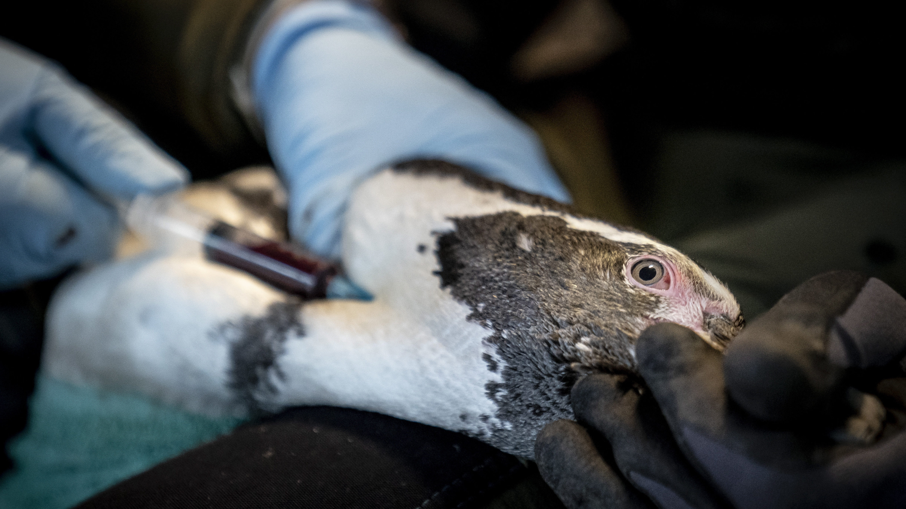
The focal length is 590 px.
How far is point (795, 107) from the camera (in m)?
0.31
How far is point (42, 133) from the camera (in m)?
0.24
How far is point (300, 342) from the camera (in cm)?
16.8
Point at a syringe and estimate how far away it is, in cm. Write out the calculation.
Pixel: (237, 248)
Endpoints: (125, 206), (370, 299)
Span in the image = √((370 - 125)² + (299 - 206)²) = 262 px
Actual span ≈ 9.5 cm
Depth = focal length × actual span / span in the image = 590 × 9.5 / 262 = 21.4 cm
